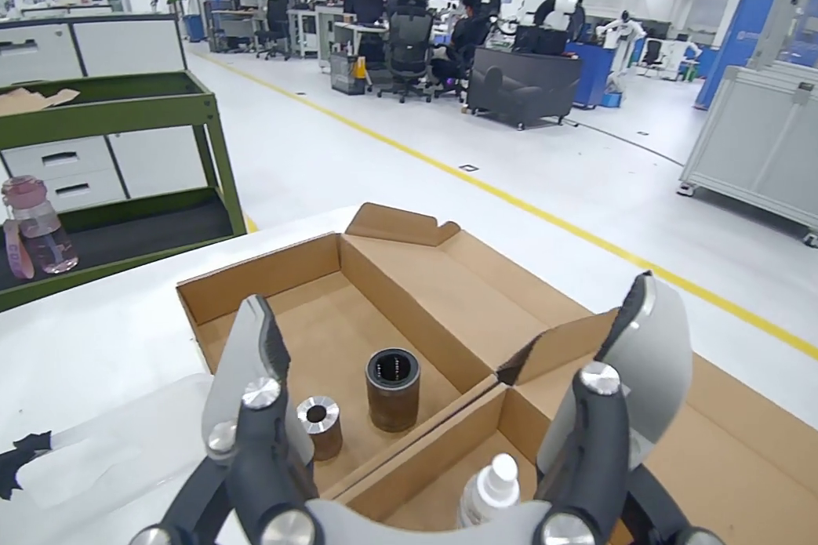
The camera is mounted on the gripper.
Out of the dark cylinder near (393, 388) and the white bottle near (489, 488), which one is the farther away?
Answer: dark cylinder
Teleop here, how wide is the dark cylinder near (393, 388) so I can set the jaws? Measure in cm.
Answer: 4.7
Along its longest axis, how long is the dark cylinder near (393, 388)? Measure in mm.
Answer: 84
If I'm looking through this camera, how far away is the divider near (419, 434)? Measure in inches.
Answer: 12.2
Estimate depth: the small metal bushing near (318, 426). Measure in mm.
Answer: 326
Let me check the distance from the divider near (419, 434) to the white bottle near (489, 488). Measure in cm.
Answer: 9.6
